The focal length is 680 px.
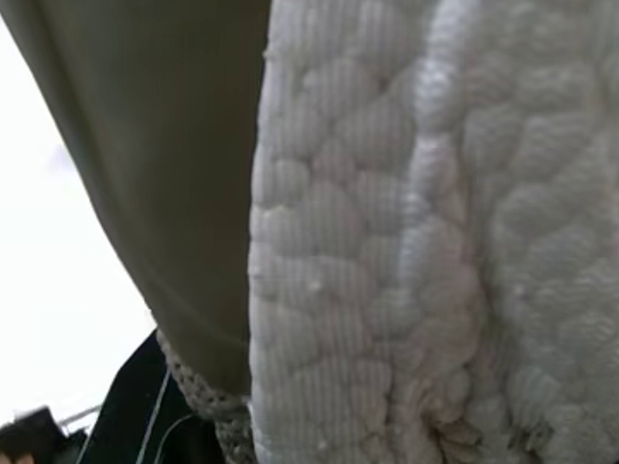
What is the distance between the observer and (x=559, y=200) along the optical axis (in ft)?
0.22

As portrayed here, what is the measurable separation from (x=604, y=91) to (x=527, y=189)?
1.3 centimetres

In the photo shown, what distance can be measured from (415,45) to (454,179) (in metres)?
0.01

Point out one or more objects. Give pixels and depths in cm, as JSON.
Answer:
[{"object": "white sole", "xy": [502, 158], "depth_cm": 6.7}]

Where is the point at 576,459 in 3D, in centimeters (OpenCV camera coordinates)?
(2.6, 2.2, 6.5)

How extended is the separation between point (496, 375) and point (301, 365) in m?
0.02

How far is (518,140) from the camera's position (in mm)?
67

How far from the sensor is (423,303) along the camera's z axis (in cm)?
6.1

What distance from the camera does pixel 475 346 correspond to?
62 millimetres

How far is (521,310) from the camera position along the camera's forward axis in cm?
6.1

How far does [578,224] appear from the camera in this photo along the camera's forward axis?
0.07m

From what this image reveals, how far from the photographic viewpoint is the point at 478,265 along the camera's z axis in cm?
6.3

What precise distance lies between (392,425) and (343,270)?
16mm

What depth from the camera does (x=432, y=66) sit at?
68 millimetres

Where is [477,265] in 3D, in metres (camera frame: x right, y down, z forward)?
(0.016, 0.003, 0.063)
